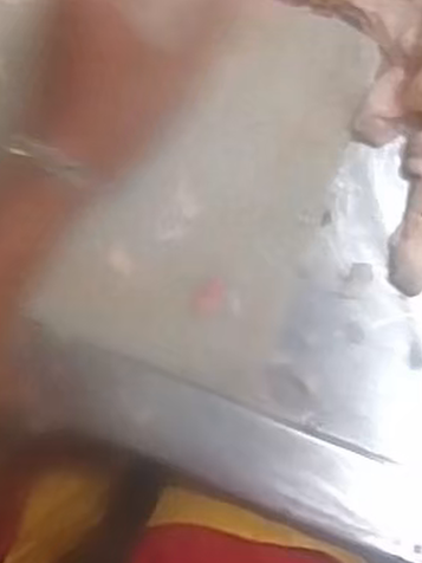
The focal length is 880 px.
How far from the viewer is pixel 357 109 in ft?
1.783

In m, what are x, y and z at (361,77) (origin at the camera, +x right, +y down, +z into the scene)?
(0.092, -0.125, 0.543)

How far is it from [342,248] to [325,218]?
0.073 ft

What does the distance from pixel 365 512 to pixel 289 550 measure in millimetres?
52

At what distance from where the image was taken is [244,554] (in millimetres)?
511

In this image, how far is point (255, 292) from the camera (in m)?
0.544

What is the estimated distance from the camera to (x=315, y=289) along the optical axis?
1.815 ft

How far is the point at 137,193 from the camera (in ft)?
1.774

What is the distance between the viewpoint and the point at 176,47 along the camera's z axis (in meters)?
0.397

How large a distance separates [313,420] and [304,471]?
0.031 meters

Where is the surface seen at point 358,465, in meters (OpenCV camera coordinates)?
(0.089, 0.111, 0.548)

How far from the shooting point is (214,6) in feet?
1.302

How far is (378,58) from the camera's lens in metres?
0.544

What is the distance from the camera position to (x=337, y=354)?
0.557 meters

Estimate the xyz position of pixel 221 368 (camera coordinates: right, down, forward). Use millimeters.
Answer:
(6, 53, 544)

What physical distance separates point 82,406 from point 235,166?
0.578ft

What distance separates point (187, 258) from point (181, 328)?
43mm

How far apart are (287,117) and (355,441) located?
202 mm
